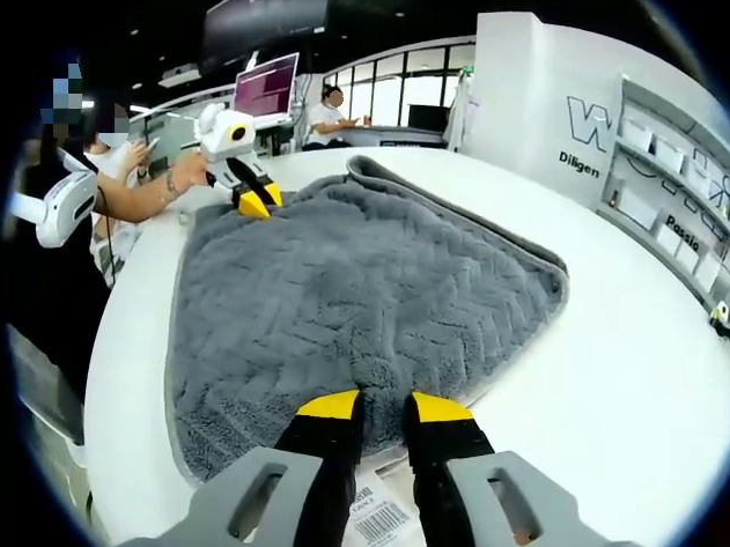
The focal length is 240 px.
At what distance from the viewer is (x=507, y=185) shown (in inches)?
22.55

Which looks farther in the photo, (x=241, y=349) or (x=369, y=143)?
(x=369, y=143)

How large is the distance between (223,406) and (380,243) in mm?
174

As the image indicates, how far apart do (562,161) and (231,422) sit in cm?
278.9

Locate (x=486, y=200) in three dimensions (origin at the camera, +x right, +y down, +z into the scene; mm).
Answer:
(235, -145, 421)

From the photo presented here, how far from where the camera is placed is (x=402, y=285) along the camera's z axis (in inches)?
6.67

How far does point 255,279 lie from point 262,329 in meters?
0.057

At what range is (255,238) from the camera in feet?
0.773

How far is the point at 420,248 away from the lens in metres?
0.208

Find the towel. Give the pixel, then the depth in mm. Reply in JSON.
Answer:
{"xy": [343, 283], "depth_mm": 170}

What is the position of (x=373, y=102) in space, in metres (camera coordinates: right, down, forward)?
(0.119, -3.758, 4.402)

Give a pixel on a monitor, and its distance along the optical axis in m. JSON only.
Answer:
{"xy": [264, 87], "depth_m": 0.620}

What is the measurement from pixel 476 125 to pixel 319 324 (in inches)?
113.04

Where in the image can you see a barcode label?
[371, 511]

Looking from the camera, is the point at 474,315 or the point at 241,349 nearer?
the point at 241,349

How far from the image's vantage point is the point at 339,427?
0.075 metres

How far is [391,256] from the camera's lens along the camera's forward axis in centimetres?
19.8

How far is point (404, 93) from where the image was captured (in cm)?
364.4

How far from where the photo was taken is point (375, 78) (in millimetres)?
4076

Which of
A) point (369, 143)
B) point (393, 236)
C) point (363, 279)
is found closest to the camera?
point (363, 279)
